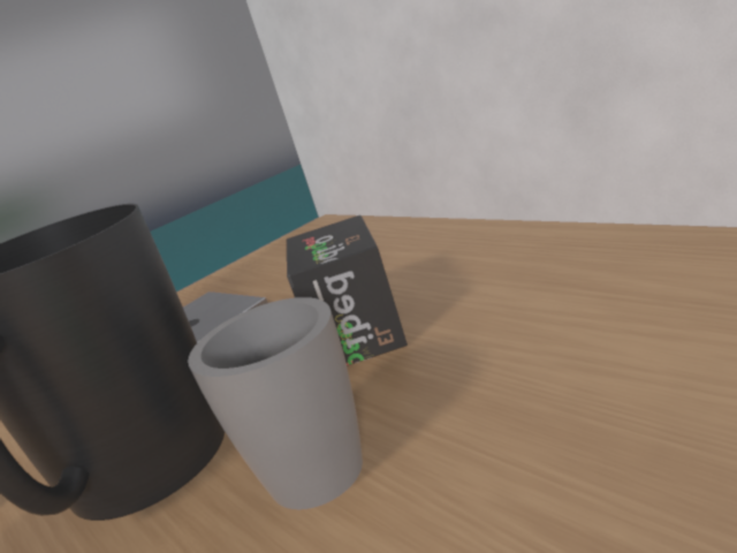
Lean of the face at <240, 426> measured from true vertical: 5°
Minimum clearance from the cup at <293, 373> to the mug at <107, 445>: 26 millimeters
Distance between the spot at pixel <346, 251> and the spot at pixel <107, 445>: 132 millimeters
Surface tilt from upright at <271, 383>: 1°
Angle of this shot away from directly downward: 69°
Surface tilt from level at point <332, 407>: 84°
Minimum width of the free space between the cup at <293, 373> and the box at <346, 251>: 47 millimeters
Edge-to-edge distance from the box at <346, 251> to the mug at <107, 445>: 49 millimeters
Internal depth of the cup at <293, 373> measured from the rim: 61 millimeters
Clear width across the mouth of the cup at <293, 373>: 43 millimeters
